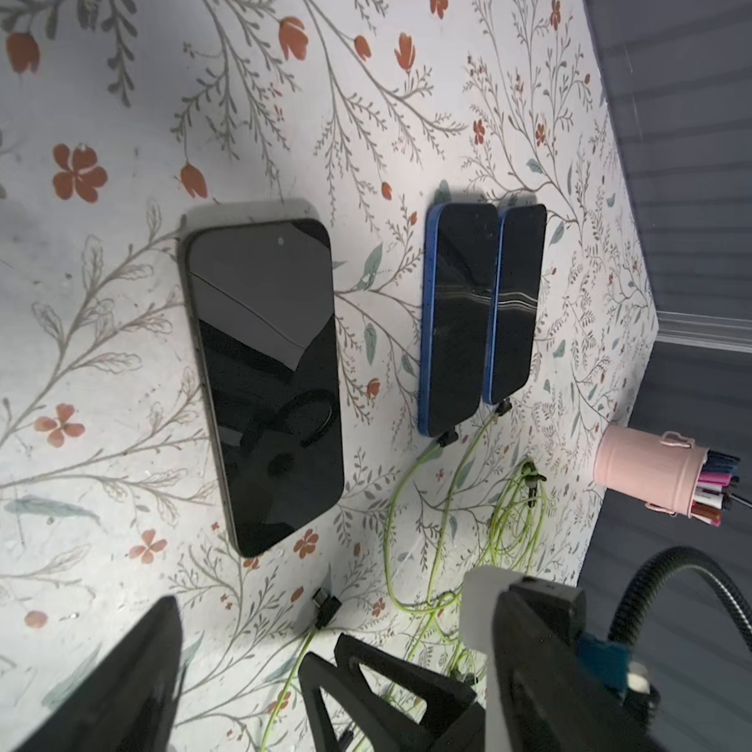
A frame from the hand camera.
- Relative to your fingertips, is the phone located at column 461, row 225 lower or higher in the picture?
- The phone located at column 461, row 225 is higher in the picture.
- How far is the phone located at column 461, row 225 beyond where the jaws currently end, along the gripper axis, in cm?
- The phone located at column 461, row 225 is 22.0 centimetres ahead.
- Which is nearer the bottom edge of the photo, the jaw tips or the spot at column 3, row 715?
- The spot at column 3, row 715 is closer to the bottom edge than the jaw tips.
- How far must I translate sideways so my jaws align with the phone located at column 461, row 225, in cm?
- Around 8.3 centimetres to the right.
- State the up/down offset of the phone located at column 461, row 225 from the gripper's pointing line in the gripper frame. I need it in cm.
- I'd say 4.6 centimetres up.
